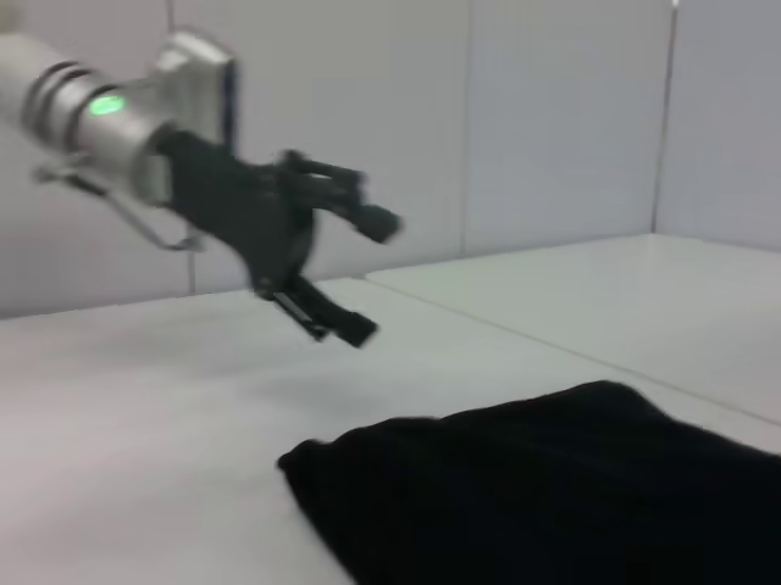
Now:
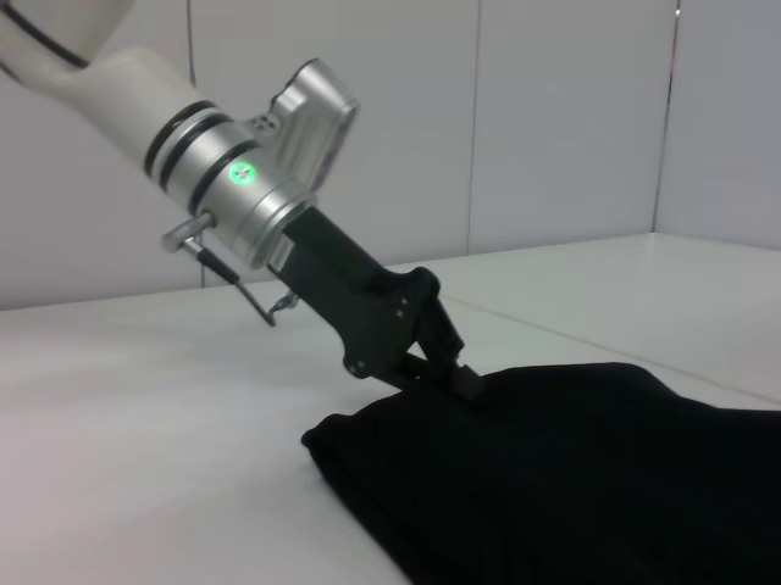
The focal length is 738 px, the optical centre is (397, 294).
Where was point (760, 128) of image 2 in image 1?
[759, 127]
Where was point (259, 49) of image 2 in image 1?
[246, 55]
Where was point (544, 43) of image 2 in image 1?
[539, 43]
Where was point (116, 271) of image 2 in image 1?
[104, 281]
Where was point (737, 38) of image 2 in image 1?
[735, 36]
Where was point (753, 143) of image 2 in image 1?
[751, 142]
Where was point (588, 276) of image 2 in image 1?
[583, 280]
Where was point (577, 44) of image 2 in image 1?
[572, 44]
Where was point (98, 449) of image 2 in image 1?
[71, 475]
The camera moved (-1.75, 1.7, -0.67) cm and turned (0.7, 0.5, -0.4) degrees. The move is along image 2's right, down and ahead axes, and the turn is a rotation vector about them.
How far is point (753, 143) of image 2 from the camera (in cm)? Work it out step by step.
Same point in image 1: (751, 142)
Lens distortion: small
With the camera's turn undone = (751, 142) rotated by (-0.7, -0.5, 0.4) degrees = (743, 154)
Parallax in y = 154 - 143 = 11 px
Pixels from centre = 154 - 294 = -140 px
Depth = (focal length * move down - pixels from centre * move ahead) / parallax = (738 * 1.7 - (-140) * (-0.67)) / 11 = (1254.6 - 93.8) / 11 = 1160.8 / 11 = 105.5 cm
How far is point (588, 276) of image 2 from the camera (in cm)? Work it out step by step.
Same point in image 1: (583, 280)
Lens distortion: small
With the camera's turn undone = (583, 280) rotated by (-0.7, -0.5, 0.4) degrees = (576, 290)
Parallax in y = 290 - 276 = 14 px
Pixels from centre = 290 - 294 = -4 px
Depth = (focal length * move down - pixels from centre * move ahead) / parallax = (738 * 1.7 - (-4) * (-0.67)) / 14 = (1254.6 - 2.68) / 14 = 1251.92 / 14 = 89.4 cm
